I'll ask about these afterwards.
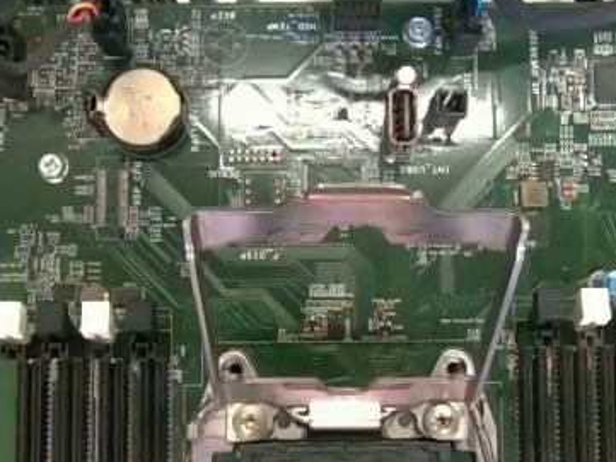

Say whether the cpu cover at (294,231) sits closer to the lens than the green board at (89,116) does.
Yes.

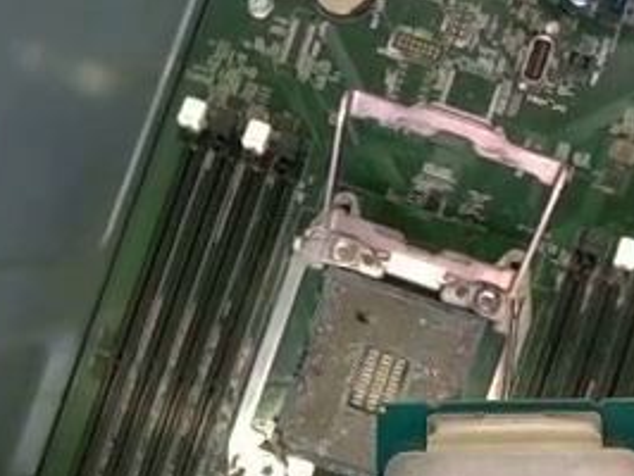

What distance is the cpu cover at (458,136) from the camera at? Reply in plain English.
Depth: 29.0 centimeters.

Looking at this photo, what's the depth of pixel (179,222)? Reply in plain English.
30.3 centimeters or so.

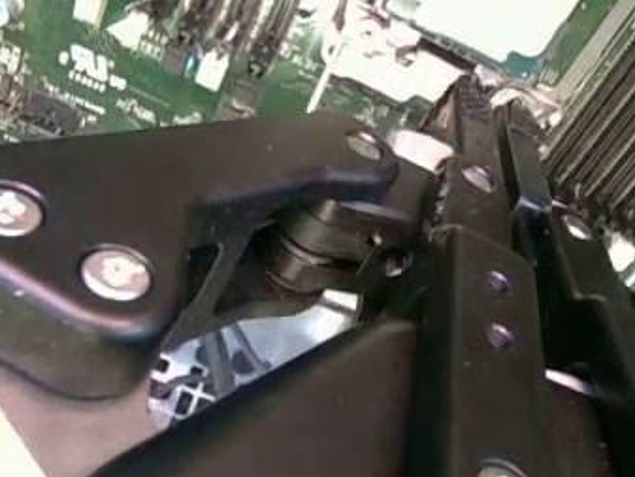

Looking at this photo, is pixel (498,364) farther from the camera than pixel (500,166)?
No.

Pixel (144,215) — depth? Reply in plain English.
Pixel (144,215) sits about 8.0 centimeters away.

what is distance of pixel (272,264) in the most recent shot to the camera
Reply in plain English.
The camera is 11.1 centimeters from pixel (272,264) in the most recent shot.

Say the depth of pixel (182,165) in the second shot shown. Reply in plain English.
Somewhere near 30.0 centimeters.

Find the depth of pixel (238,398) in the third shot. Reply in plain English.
About 7.1 centimeters from the camera.

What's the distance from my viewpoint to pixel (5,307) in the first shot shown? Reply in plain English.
Looks like 15.4 centimeters.

